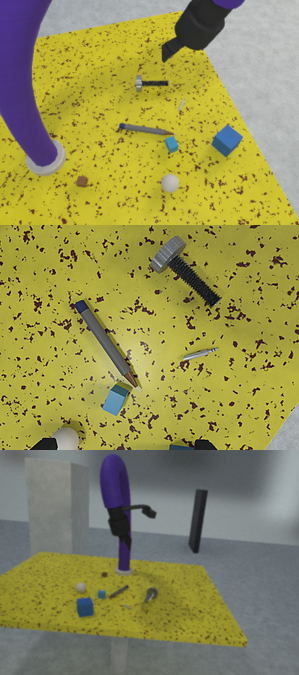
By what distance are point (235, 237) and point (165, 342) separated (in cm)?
16.1

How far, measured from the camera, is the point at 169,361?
0.343 metres

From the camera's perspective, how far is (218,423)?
0.344 metres

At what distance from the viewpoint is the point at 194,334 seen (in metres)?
0.334

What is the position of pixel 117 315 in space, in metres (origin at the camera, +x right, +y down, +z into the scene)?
(-0.044, -0.031, 0.346)

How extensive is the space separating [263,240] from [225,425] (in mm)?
243

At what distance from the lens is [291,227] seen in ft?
0.992

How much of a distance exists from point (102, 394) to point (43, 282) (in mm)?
182

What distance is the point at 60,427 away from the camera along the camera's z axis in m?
0.379

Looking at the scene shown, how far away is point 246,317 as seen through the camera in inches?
12.69

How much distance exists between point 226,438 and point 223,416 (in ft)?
0.103

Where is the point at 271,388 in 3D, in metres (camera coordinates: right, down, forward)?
(0.158, 0.066, 0.329)

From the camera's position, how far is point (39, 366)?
37.2 centimetres

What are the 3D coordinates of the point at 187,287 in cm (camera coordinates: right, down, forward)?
(5.0, -6.5, 32.8)

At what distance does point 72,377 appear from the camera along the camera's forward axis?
367 mm

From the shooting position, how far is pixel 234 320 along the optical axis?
32.5cm
